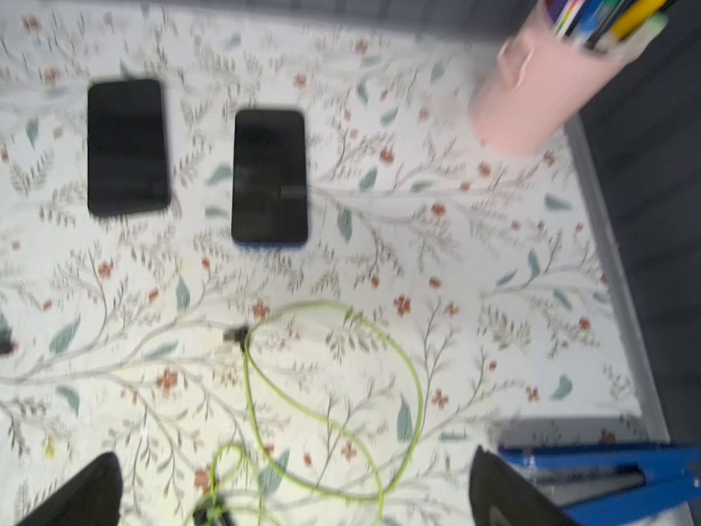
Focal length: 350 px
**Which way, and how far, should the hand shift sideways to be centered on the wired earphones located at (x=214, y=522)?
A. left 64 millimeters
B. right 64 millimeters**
A. left 64 millimeters

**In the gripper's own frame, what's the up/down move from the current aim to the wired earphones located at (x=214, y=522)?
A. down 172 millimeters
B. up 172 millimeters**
A. down 172 millimeters

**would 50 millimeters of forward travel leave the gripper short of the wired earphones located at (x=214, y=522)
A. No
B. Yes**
B. Yes

